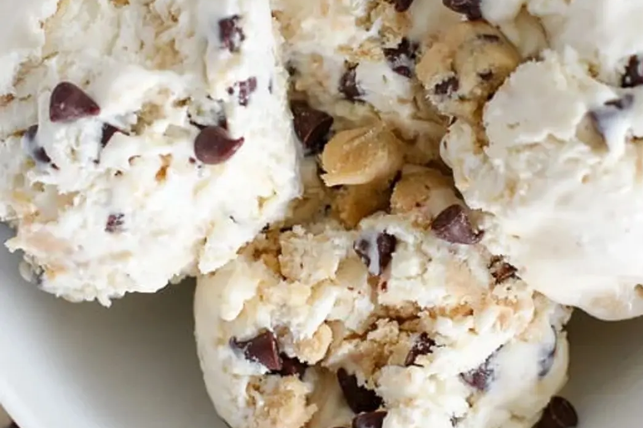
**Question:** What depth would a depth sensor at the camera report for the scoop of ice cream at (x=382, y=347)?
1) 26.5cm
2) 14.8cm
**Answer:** 1

